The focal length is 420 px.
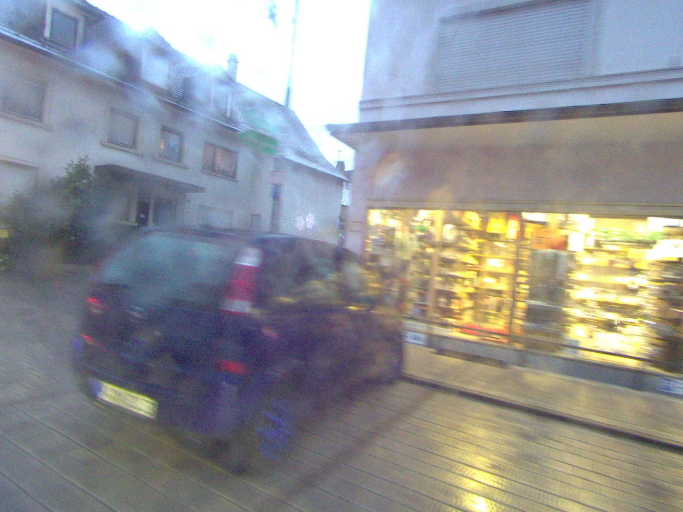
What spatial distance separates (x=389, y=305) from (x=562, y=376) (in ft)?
11.5

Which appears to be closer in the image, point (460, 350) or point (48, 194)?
point (460, 350)

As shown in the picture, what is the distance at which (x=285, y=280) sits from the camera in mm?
2994

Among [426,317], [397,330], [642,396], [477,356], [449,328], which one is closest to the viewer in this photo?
[397,330]

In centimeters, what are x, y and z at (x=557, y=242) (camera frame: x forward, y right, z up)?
(698, 358, 22)

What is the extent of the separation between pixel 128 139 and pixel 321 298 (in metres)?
15.8

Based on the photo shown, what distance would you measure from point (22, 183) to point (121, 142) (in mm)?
3594

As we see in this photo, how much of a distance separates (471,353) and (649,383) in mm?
2468

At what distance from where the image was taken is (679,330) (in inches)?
248

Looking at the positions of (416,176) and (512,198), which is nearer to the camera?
(512,198)

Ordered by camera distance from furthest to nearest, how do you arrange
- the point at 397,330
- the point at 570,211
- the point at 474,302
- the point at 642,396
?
the point at 474,302 > the point at 570,211 > the point at 642,396 > the point at 397,330

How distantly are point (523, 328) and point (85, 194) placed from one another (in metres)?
12.5

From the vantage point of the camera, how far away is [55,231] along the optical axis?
41.9ft

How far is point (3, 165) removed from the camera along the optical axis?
12999mm

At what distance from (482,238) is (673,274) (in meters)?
4.44

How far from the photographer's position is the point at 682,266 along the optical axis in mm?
6341

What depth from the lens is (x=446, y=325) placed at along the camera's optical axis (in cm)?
737

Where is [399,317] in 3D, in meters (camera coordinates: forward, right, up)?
(5.12, 0.70, -0.73)

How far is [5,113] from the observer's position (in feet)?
41.9

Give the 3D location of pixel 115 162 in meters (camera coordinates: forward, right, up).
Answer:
(15.52, -8.27, 3.27)

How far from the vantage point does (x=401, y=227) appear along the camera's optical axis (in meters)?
9.11

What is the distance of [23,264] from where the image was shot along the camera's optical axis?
1178cm

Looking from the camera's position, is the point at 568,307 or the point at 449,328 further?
the point at 449,328
